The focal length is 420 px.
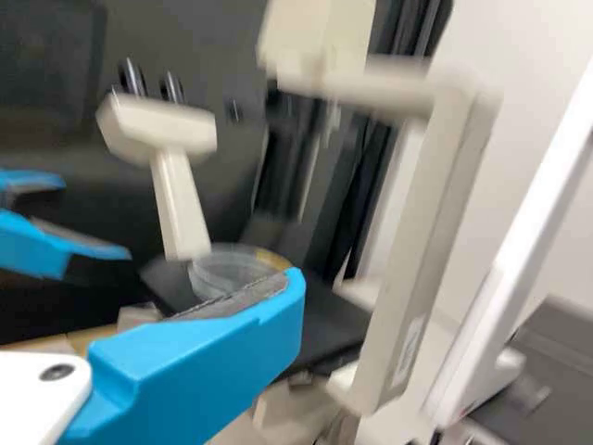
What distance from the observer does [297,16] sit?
32.9 cm

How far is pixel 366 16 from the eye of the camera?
0.334m

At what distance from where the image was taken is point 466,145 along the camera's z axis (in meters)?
0.249

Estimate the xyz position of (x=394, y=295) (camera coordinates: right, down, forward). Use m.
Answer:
(0.063, 0.047, 0.269)

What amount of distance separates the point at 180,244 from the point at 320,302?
15.0 cm

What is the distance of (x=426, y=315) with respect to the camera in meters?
0.286

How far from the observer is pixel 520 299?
29.5 centimetres

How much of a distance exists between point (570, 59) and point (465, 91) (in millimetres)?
663

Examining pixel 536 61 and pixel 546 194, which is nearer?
pixel 546 194

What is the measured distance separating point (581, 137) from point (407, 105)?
117 millimetres

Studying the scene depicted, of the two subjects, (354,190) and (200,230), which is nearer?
(200,230)

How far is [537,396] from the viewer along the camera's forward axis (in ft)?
1.128

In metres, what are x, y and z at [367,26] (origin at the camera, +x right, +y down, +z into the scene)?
(0.057, -0.157, 0.338)

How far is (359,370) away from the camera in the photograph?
284 mm

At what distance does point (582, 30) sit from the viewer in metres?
0.723

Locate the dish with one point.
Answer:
(232, 269)

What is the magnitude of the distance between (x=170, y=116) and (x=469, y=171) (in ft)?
1.046
